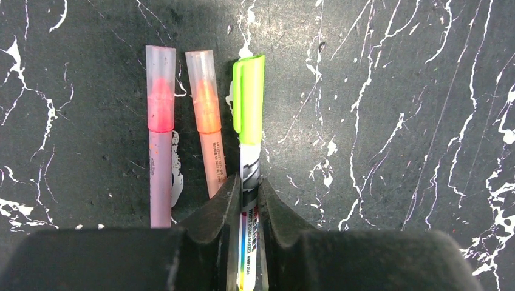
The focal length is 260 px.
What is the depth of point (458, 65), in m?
0.151
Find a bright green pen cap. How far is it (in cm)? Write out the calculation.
Pixel: (249, 66)
Endpoints: (248, 57), (248, 143)
Apparent span = 143 - 57 = 86 px
Real span ≈ 4.0 cm
Depth = focal length * real span / apparent span = 260 * 4.0 / 86 = 12.1 cm
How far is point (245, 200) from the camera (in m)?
0.138
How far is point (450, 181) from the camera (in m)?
0.183
